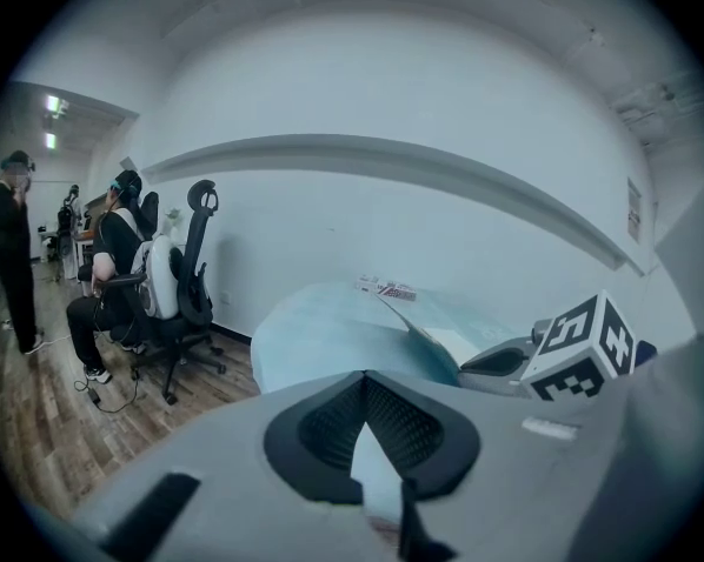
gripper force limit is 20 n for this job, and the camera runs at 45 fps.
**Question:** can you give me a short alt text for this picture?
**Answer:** a fisheye gripper view of a covered table against a plain wall, with a person sitting in an office chair and another standing off to the left.

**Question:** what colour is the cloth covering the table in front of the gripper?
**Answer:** the cloth is a pale light blue.

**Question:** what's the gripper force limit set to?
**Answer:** 20 n

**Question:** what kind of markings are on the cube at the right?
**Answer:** it has bold black and white blocky tag patterns on its faces.

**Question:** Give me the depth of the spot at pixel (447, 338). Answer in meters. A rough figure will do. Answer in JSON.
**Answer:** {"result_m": 0.43}

